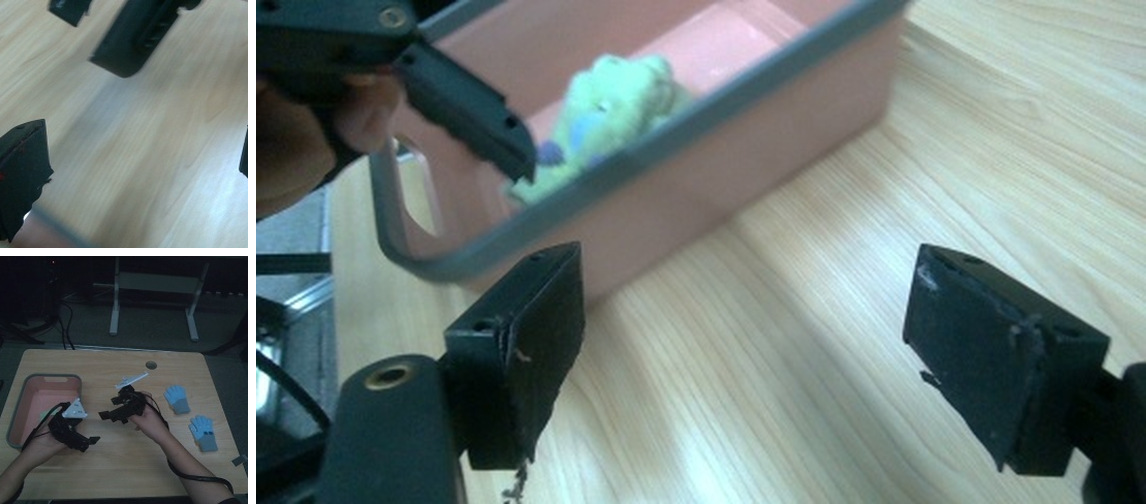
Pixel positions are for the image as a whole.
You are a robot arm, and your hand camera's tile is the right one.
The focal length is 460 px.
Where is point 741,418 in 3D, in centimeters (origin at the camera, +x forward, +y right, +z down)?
(20.0, 1.8, 7.4)

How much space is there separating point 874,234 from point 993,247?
5.2 cm

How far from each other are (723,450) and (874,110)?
0.626ft

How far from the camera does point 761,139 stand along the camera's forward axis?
213 millimetres

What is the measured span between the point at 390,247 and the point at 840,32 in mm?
201

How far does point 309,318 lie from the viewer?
3.908 feet

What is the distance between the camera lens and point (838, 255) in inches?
8.88

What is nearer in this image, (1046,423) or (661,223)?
(1046,423)

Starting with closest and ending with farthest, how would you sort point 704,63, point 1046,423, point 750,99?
point 1046,423 < point 750,99 < point 704,63

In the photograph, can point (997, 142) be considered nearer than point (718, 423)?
No

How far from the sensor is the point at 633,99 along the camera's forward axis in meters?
0.245

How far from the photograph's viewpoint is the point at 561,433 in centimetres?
22.0

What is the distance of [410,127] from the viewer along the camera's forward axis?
0.276 m

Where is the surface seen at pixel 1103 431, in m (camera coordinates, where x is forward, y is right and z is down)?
(0.062, 0.055, 0.025)

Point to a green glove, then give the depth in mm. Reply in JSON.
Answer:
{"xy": [613, 112], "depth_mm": 248}

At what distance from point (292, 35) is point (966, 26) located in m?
0.319

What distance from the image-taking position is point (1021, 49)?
256 millimetres

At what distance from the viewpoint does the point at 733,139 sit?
0.666 ft
